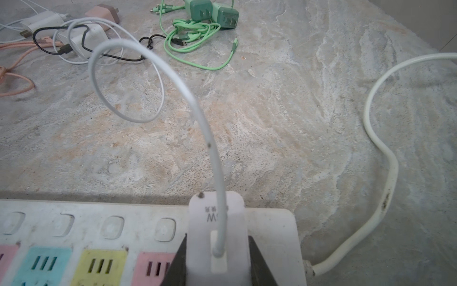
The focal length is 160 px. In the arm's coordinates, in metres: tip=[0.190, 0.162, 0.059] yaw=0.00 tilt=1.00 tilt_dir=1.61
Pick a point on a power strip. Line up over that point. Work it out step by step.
Power strip: at (119, 241)
Where the gripper would land: (218, 245)
Gap right in the picture ≈ -0.077 m
Gap up in the picture ≈ 0.004 m
Picture right, in the arm's axes = (cos(yaw), sin(yaw)) = (cos(0.00), sin(0.00)) = (1.000, 0.000)
Picture up, in the arm's axes = (-sin(yaw), cos(yaw)) = (0.000, 1.000)
Move = gap right × picture right + gap up × picture up = -0.077 × (1.000, 0.000) + 0.004 × (0.000, 1.000) = (-0.077, 0.004) m
New position = tip + move = (0.190, 0.162) + (-0.077, 0.004) = (0.113, 0.166) m
Distance to move = √((-0.077)² + 0.004²) = 0.077 m
Lined up before the move (within 0.02 m)? 0.077 ≥ 0.02, so no
